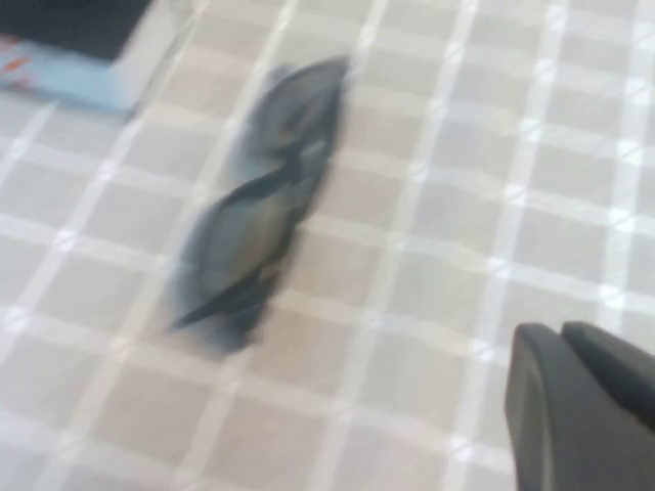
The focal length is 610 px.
The real-world distance between the spot at pixel <102, 354> and the spot at pixel <265, 271> is approximately seventy-six millimetres.
From the viewpoint of this photo, the case @ <72, 46> is two hundred ninety millimetres away.
Between the spot at pixel <436, 21> and the spot at pixel <205, 403>, the one more in the foreground is the spot at pixel <205, 403>.
Seen from the camera, the spot at pixel <32, 332> lies at a depth of two hundred sixty-one millimetres.
The spot at pixel <198, 374> has a depth from the camera of two hundred fifty-two millimetres.
